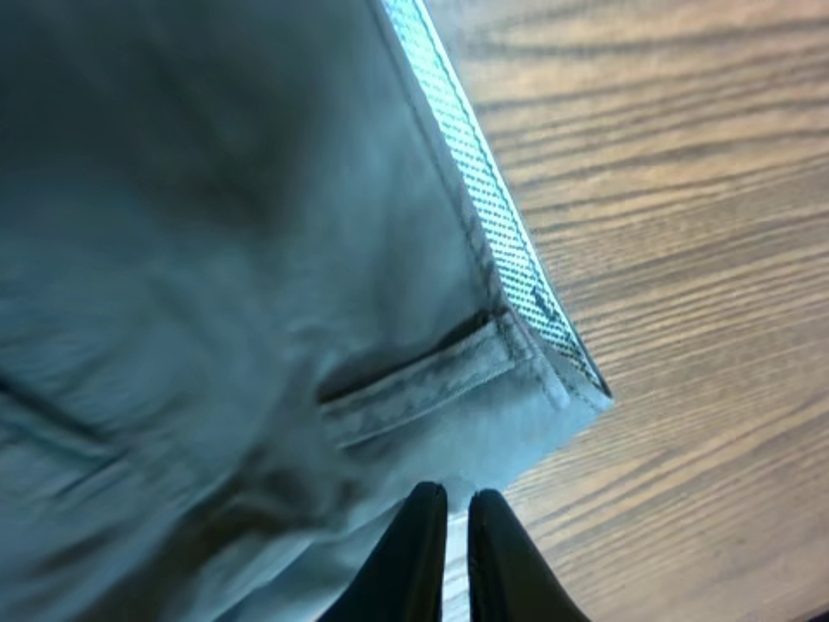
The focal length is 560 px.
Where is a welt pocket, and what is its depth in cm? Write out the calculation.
Pixel: (415, 389)
Endpoints: (415, 361), (438, 405)
Size in pixels = sqrt((438 - 415)^2 + (405 - 361)^2) = 50 px
Actual size ≈ 1.3 cm
Distance from the camera = focal length * actual size / size in pixels = 560 * 1.3 / 50 = 14.6 cm
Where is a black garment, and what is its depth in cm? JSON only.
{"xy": [223, 348], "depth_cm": 12.9}
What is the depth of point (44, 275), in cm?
11.2
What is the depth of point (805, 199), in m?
0.187
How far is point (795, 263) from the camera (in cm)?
20.0
